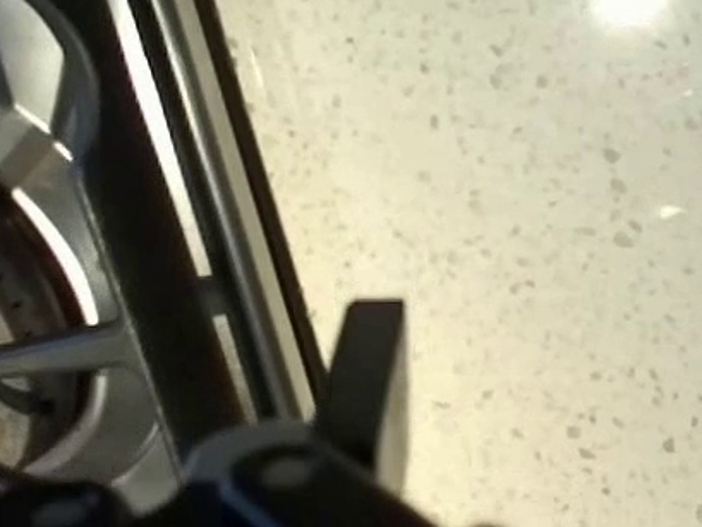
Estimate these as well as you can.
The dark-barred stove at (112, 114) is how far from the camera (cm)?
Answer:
30.2 centimetres.
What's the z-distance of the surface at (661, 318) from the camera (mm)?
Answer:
288 millimetres.
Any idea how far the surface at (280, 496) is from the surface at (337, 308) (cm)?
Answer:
22.1 centimetres.
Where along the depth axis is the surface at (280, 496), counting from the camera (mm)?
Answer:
114 millimetres.
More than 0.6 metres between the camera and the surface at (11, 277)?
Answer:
No.
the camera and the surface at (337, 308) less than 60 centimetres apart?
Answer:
Yes.
